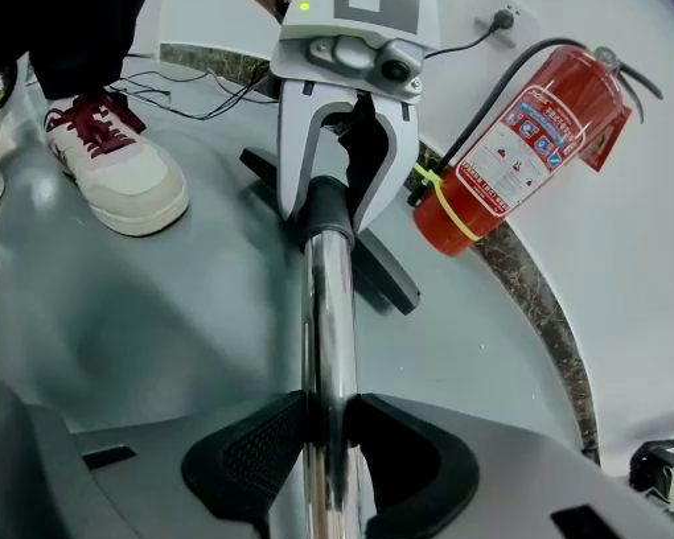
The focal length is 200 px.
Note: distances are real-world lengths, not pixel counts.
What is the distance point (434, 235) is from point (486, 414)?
0.310 metres

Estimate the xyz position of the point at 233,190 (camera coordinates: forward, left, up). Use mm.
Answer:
(234, 131, 103)

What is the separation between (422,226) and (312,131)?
0.291m

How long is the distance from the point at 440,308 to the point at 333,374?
0.789 ft

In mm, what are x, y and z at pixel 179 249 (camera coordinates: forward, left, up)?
(169, 156, 24)

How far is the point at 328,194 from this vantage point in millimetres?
143

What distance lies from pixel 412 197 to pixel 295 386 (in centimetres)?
39.8

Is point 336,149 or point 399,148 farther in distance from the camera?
point 336,149

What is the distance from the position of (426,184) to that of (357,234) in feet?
0.947

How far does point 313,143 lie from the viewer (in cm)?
12.6

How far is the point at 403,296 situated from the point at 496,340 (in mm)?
303

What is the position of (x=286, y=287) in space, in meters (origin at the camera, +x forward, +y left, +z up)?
(0.195, 0.051, -0.017)

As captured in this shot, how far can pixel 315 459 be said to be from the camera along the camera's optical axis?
0.075 meters

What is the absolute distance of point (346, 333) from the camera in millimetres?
104

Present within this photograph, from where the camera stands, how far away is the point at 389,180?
0.151 m

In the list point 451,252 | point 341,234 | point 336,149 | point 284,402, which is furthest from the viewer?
point 336,149

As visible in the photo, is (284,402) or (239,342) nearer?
(284,402)

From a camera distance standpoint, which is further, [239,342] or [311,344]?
[239,342]

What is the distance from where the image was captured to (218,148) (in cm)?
26.8

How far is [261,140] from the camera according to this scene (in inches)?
12.55

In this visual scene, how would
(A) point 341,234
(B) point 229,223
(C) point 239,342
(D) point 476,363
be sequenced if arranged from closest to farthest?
(A) point 341,234
(C) point 239,342
(B) point 229,223
(D) point 476,363

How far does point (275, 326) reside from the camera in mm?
171

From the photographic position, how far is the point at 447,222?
0.321m
